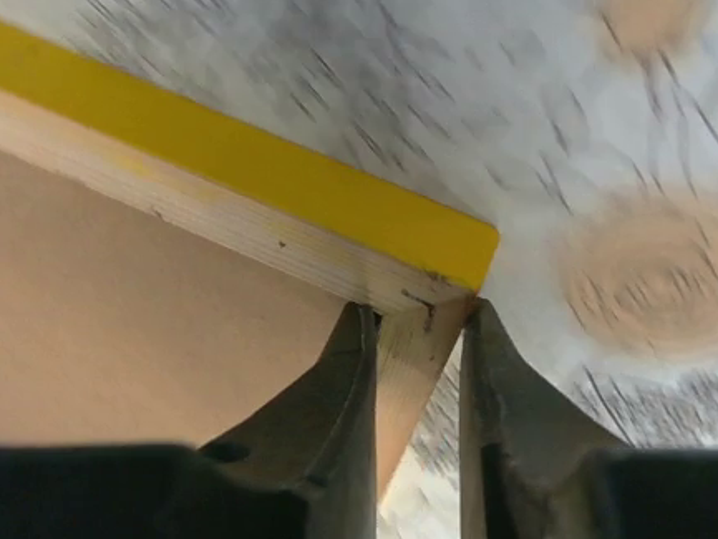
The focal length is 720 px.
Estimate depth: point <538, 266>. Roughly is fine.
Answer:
around 14 cm
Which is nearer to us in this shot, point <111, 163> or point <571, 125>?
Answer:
point <571, 125>
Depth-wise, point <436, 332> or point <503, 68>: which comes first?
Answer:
point <503, 68>
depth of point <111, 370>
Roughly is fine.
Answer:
around 21 cm
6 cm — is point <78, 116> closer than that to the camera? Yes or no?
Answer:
no
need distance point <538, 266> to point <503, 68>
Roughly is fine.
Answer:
around 4 cm
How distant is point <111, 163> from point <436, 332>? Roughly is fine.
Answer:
around 7 cm
